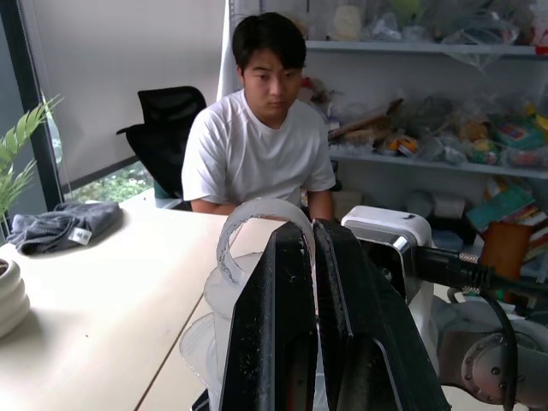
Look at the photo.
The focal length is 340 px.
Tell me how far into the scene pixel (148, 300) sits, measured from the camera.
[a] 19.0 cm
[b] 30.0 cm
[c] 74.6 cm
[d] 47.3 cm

d

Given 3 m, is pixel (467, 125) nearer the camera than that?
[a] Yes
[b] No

a

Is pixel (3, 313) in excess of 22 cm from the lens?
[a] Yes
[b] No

a

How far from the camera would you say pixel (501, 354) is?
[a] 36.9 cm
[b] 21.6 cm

b

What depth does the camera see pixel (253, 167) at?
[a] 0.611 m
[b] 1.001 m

b

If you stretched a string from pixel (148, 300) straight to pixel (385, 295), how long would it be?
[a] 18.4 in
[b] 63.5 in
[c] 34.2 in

a

